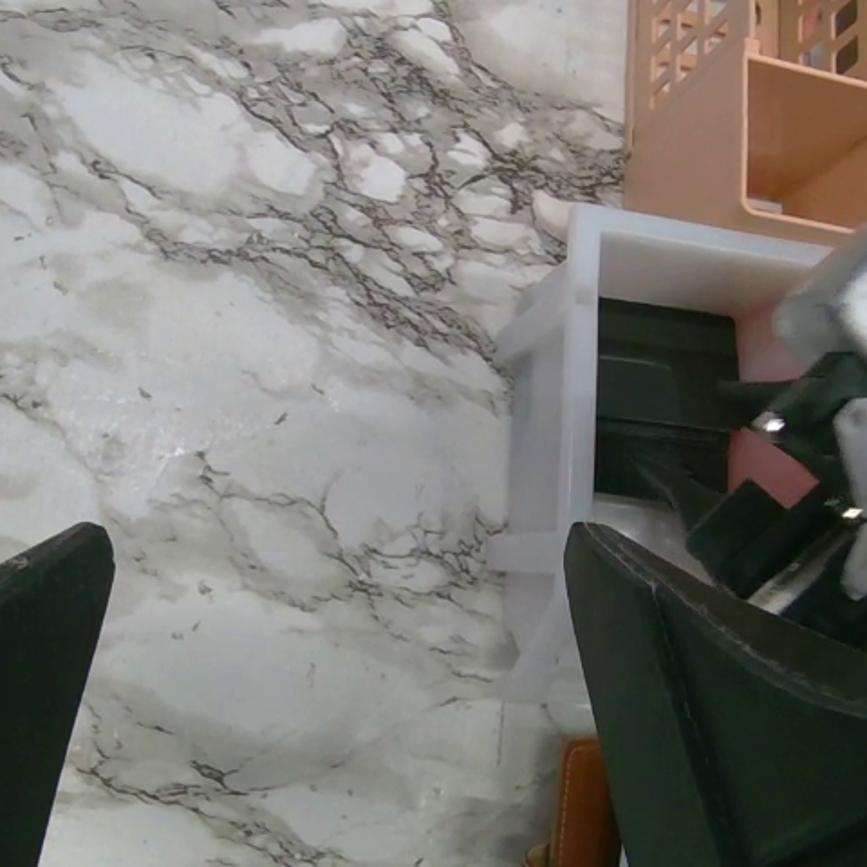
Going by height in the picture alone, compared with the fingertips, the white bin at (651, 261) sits higher.
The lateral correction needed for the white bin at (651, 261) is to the right.
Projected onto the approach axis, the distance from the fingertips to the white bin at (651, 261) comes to 162 mm.
